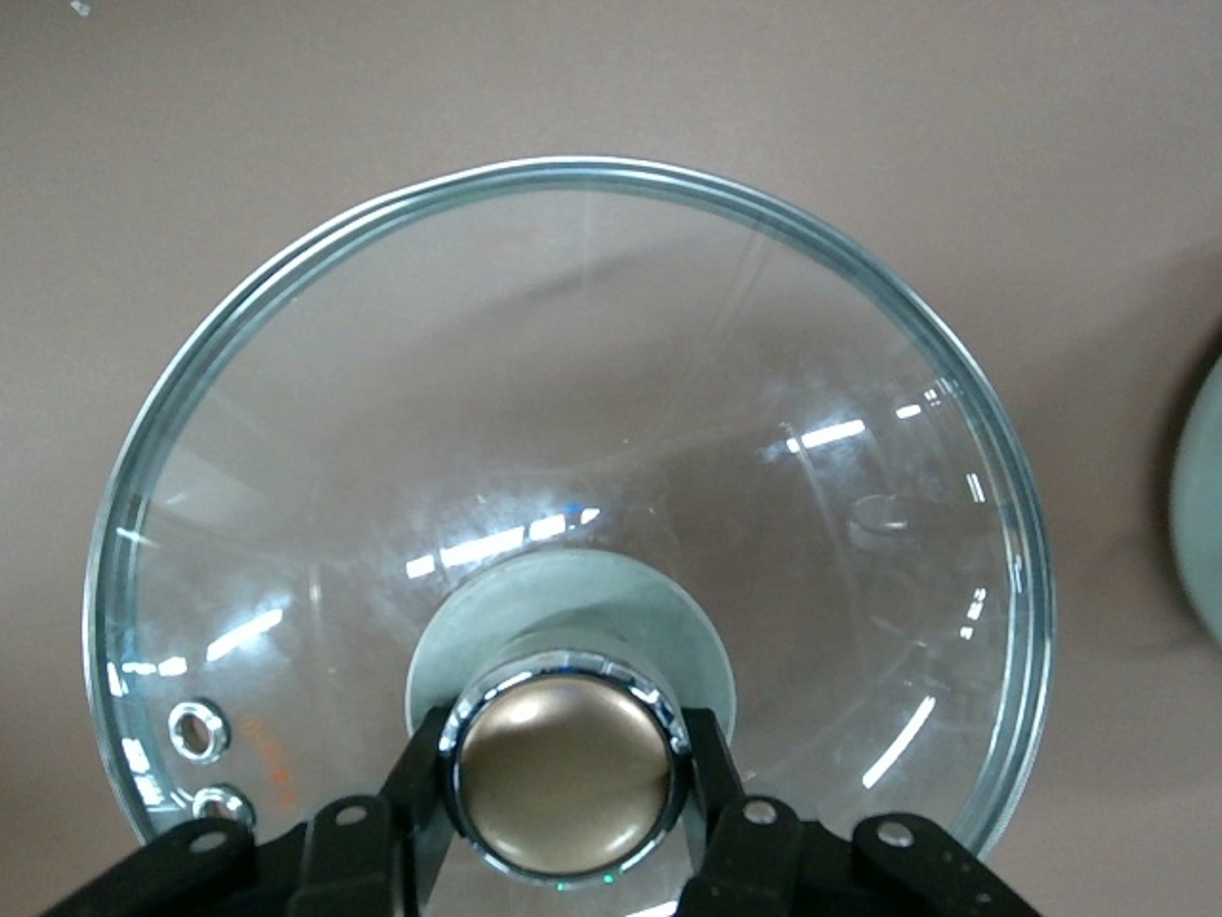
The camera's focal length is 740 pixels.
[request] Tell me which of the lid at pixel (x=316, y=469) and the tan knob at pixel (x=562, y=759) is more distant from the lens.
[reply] lid
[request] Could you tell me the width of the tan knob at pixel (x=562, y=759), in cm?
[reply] 3.7
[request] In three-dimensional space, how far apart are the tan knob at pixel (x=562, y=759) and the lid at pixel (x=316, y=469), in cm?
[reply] 10.5
